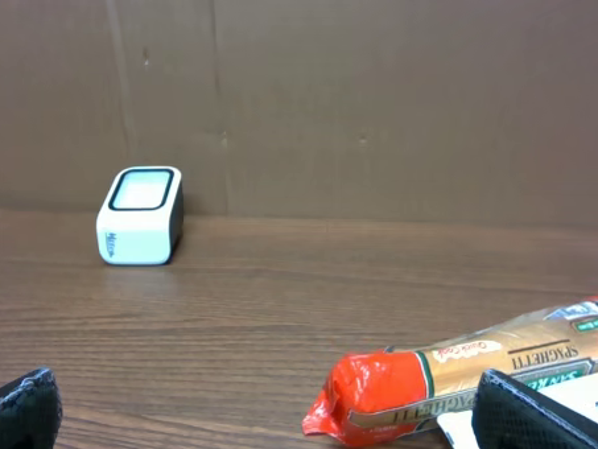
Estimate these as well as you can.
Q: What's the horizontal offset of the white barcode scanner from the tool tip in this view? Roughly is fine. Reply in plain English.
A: 6 inches left.
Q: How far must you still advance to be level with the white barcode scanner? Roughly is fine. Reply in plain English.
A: 16 inches in the pointing direction.
